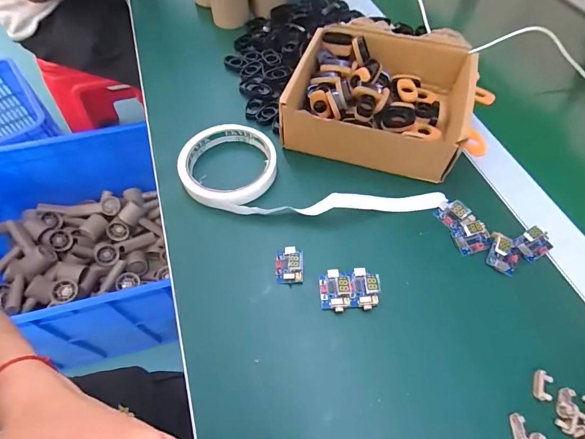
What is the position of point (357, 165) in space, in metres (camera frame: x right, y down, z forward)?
(0.064, -0.053, 0.347)

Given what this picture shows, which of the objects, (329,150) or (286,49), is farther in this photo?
(286,49)

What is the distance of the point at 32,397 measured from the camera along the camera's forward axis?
0.20m

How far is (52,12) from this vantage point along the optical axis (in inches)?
28.55

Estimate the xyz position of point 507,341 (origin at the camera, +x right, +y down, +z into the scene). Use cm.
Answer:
(15.8, 9.0, 25.7)

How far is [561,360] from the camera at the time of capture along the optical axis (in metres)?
0.25

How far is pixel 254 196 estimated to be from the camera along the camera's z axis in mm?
324

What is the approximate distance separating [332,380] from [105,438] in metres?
0.14

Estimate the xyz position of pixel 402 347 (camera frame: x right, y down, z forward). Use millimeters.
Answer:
(81, 93, 258)

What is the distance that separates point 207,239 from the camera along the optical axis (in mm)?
316

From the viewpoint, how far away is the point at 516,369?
24.5 centimetres

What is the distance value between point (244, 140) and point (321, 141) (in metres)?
0.08

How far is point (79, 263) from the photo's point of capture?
92.5 centimetres

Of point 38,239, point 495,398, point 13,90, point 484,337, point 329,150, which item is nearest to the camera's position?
point 495,398

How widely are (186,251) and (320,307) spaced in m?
0.12

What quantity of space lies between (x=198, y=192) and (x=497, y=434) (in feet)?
0.94

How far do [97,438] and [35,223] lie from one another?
93.7cm

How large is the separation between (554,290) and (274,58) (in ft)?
1.21

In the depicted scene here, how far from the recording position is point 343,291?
26.9 centimetres

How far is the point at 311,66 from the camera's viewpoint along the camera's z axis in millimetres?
370

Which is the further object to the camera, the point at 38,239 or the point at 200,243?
the point at 38,239

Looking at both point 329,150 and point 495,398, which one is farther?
point 329,150

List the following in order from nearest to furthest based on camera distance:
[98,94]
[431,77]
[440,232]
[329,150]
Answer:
[440,232]
[329,150]
[431,77]
[98,94]
